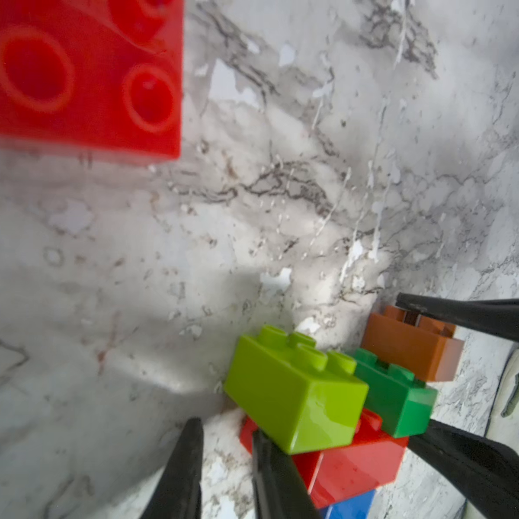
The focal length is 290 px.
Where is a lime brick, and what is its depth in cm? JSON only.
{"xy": [296, 386], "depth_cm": 7.6}
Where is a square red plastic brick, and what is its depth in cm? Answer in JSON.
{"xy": [327, 480], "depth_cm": 8.9}
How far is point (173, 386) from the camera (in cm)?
9.0
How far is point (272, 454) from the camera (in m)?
0.075
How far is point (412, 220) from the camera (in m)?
0.152
